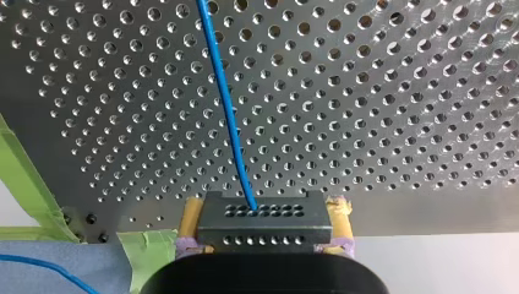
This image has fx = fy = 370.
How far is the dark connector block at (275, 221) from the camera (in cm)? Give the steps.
True size ≈ 3.6 cm
Endpoints: (198, 221), (329, 221)
Size in pixels = 329 − 198 = 131 px
Distance = focal length × true size / size in pixels = 370 × 3.6 / 131 = 10.2 cm
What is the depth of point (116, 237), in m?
0.390
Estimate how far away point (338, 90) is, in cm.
27.7
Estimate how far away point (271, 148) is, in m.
0.314
